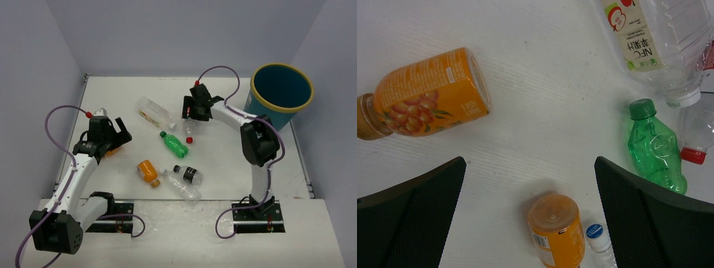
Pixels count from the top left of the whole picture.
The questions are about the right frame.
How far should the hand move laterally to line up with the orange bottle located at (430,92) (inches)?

Approximately 3.0in to the left.

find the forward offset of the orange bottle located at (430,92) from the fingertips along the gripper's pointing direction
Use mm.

Still 56mm.

